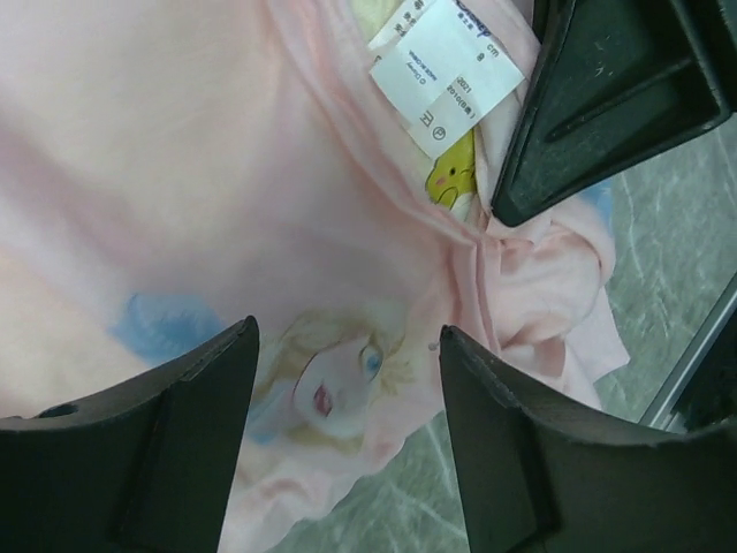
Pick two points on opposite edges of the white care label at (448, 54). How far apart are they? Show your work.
Actual size: about 4.0 cm
Opposite edges: (393, 104), (482, 25)
Apparent size = sqrt((482 - 393)^2 + (104 - 25)^2) = 119 px
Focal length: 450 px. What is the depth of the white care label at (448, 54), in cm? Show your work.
Depth = focal length * actual size / apparent size = 450 * 4.0 / 119 = 15.1 cm
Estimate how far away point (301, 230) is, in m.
0.182
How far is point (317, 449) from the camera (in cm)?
18.0
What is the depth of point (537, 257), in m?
0.198
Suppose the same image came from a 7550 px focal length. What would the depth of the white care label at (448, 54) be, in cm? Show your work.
Depth = focal length * actual size / apparent size = 7550 * 4.0 / 119 = 253.8 cm
